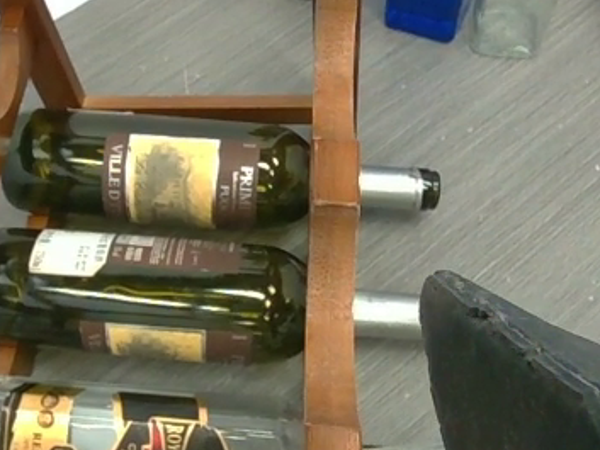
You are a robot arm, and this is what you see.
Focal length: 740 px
> Which vertical rule-of-thirds line is the wine bottle @ (135, 296) farther from: left or right?
right
> To move the wine bottle @ (135, 296) toward the frame edge it is already nearest, should the wrist yaw left or right?
right
